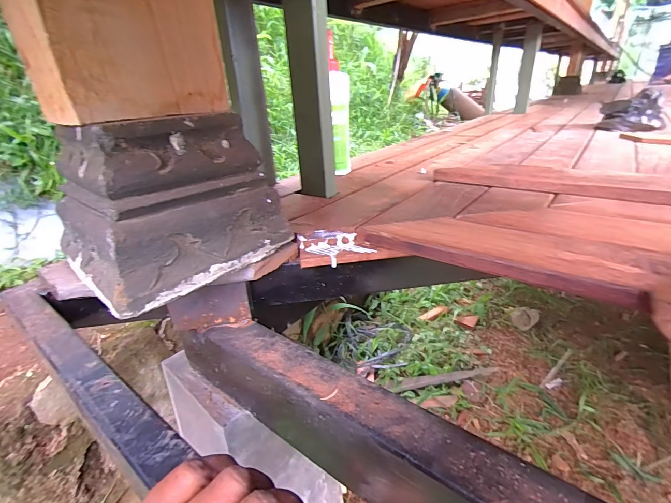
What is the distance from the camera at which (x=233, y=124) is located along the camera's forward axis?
349 millimetres

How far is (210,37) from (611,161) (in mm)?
724

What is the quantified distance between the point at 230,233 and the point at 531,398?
3.738 ft

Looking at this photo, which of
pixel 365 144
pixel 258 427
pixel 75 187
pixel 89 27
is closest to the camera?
pixel 89 27

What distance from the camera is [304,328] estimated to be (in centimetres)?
112.1

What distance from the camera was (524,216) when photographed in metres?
0.425

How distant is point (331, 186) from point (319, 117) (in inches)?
4.17

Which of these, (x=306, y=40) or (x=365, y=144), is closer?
(x=306, y=40)

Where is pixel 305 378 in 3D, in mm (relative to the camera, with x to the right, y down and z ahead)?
(-29, 123, 331)

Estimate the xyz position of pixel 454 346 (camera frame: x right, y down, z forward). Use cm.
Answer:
(44.9, 35.9, 128.2)

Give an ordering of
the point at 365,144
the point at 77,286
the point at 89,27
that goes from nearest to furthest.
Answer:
1. the point at 89,27
2. the point at 77,286
3. the point at 365,144

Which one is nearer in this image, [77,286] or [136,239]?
[136,239]

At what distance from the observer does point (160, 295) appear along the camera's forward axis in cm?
30.6

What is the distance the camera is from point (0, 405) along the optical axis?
533 millimetres

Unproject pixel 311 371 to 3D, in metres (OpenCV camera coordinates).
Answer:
(-0.024, 0.119, 0.337)

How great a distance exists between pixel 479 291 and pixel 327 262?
4.429ft

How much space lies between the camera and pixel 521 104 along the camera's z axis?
1526 mm

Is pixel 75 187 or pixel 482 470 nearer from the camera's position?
pixel 482 470

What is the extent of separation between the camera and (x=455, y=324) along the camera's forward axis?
1.381m

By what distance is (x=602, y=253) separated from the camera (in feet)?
1.081

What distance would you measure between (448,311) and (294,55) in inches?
47.55

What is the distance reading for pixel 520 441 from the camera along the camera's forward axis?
0.962 metres

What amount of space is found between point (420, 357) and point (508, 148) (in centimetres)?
76.6
